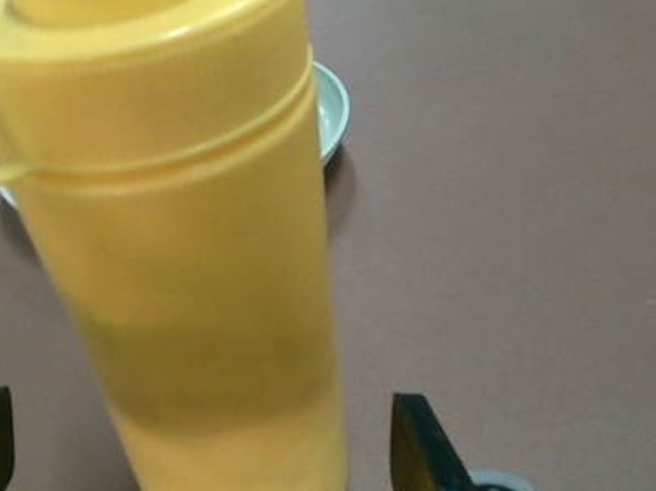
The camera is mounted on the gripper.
What's the lateral misalignment of the yellow squeeze bottle at (134,54) relative to the jaws?
left by 0.6 centimetres
